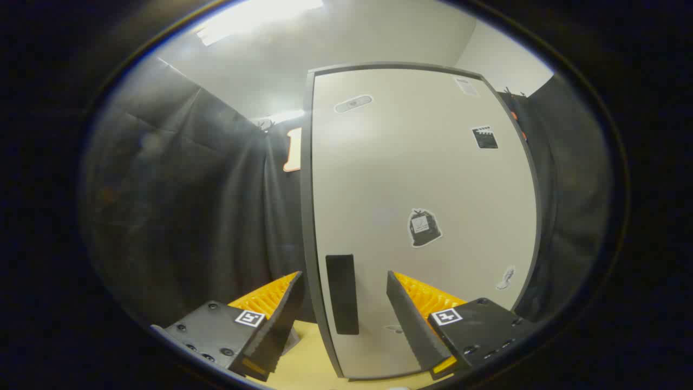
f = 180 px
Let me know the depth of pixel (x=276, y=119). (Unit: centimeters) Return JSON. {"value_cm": 114.0}
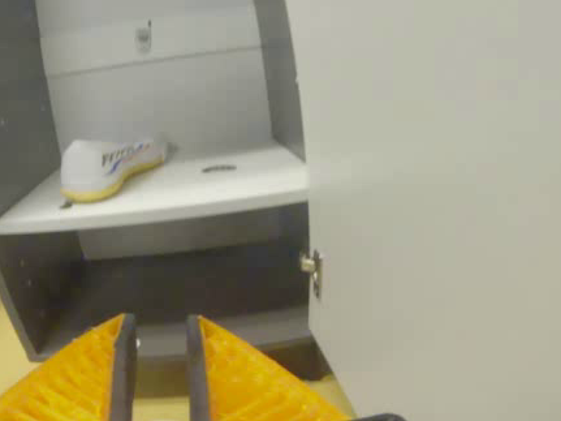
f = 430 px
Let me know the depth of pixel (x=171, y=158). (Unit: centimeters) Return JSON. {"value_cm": 56.3}
